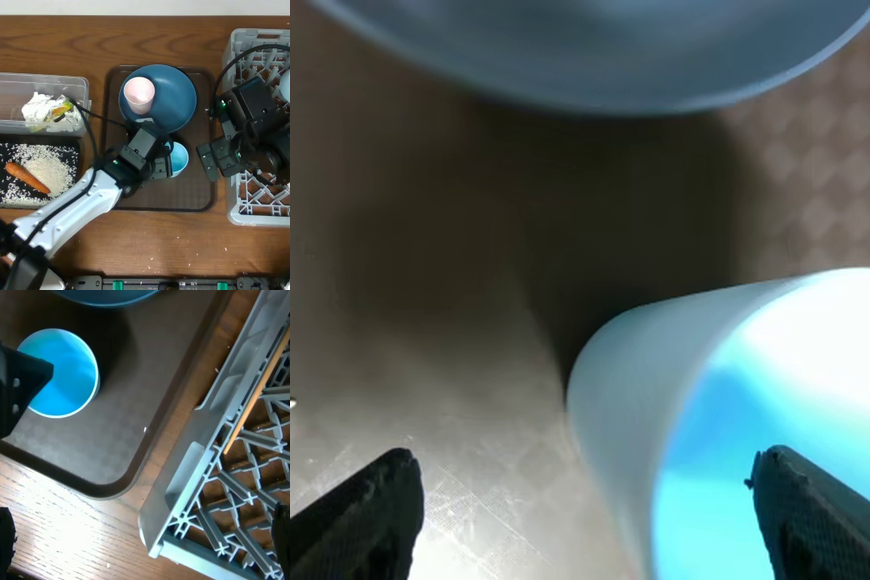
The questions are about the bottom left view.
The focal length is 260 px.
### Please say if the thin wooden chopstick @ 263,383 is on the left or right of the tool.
Right

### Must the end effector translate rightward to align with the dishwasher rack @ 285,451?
Yep

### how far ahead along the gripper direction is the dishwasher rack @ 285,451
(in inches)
7.7 inches

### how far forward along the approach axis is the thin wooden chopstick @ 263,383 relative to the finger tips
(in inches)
5.9 inches

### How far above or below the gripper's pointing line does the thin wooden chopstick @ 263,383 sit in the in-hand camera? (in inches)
0.7 inches up

